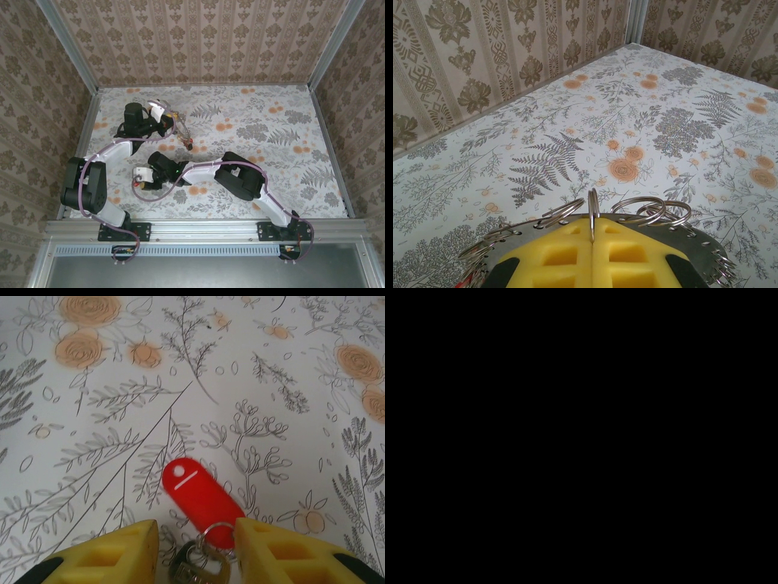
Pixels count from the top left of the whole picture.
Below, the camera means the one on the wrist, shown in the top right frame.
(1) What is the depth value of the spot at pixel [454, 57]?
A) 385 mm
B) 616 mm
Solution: A)
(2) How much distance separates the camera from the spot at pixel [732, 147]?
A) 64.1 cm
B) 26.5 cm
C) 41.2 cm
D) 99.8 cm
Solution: C)
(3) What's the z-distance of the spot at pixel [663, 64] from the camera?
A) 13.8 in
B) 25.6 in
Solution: B)
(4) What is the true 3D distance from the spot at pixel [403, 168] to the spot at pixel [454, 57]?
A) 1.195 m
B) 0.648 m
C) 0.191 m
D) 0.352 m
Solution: C)
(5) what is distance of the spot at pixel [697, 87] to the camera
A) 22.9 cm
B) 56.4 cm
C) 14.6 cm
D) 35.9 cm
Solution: B)
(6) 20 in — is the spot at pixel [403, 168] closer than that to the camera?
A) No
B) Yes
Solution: B)
